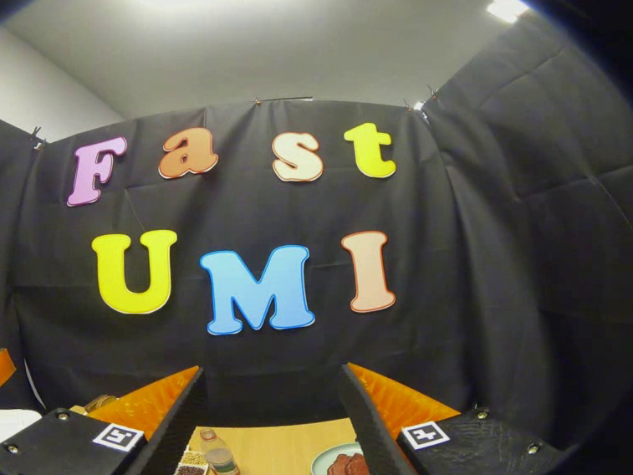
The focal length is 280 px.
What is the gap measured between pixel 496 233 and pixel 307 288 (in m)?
0.66

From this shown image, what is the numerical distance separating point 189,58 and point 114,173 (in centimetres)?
142.8

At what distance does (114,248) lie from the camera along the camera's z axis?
0.69 metres

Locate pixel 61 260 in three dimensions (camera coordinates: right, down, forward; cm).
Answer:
(-88.4, 7.2, 62.0)

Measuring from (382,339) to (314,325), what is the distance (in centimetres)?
23.1

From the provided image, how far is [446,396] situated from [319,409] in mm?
470

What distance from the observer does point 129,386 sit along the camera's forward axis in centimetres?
58.3

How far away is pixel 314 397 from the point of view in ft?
2.29

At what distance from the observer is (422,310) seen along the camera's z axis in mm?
825

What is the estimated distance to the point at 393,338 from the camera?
2.591 ft

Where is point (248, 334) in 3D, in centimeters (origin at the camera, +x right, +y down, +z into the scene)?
(-19.1, 32.2, 71.7)

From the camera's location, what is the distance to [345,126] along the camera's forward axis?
1.01 metres

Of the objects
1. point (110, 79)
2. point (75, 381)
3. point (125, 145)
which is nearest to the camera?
point (75, 381)

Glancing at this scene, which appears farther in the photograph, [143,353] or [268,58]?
[268,58]

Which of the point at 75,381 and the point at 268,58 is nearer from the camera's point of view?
the point at 75,381

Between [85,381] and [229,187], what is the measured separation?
3.134 ft

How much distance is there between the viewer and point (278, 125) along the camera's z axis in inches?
37.56

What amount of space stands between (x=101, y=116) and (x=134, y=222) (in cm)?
180.3

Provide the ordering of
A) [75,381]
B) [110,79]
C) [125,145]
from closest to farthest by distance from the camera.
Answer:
[75,381] < [125,145] < [110,79]

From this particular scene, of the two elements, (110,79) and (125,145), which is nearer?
(125,145)

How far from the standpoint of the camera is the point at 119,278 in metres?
0.67

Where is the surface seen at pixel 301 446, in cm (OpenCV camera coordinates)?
(-0.7, 56.9, 46.0)

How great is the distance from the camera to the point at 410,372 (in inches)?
30.07
